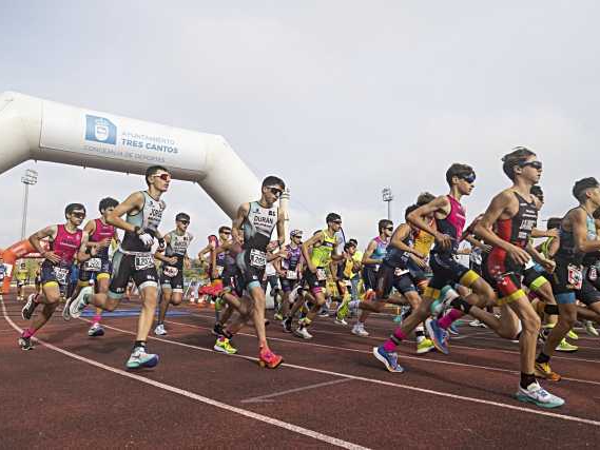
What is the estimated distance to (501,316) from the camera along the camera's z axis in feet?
15.1

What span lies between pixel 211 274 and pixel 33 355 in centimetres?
487

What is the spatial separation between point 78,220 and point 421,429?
620 centimetres

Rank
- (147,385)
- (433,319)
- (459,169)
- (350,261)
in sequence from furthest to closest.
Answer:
(350,261)
(433,319)
(459,169)
(147,385)

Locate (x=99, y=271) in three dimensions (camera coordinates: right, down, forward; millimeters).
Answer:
(-3630, 841, 8253)

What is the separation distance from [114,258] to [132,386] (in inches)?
69.0

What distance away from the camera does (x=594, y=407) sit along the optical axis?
3.64m

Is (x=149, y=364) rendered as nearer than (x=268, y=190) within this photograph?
Yes

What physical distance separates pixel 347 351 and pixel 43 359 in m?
4.07

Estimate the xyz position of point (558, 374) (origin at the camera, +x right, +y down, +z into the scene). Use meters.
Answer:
(2.84, 1.65, 5.02)

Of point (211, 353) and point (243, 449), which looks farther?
point (211, 353)

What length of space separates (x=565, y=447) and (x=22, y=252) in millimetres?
18751

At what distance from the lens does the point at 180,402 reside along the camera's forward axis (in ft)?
12.4

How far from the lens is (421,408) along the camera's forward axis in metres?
3.58

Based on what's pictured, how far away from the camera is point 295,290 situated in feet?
31.1

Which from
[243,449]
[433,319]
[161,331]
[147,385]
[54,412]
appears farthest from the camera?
[161,331]

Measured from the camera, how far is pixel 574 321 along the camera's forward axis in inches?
183

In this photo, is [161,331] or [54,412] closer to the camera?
[54,412]

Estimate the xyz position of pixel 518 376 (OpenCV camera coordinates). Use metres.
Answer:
(2.31, 1.61, 4.84)

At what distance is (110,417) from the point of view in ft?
11.0

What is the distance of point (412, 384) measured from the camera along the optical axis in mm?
4454

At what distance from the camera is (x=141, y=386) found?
14.2ft

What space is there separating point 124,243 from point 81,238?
8.16ft
